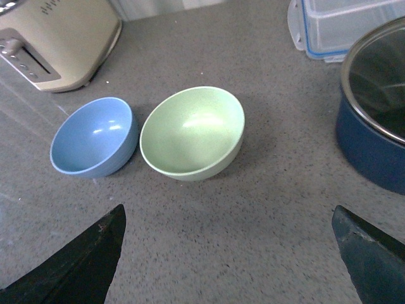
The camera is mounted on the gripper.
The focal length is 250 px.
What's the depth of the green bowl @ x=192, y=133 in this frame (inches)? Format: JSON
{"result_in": 13.9}

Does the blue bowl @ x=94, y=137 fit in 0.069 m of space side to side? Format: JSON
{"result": false}

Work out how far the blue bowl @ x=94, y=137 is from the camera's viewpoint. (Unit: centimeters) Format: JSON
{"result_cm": 40.3}

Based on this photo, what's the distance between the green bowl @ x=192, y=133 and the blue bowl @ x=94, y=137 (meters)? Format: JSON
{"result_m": 0.166}

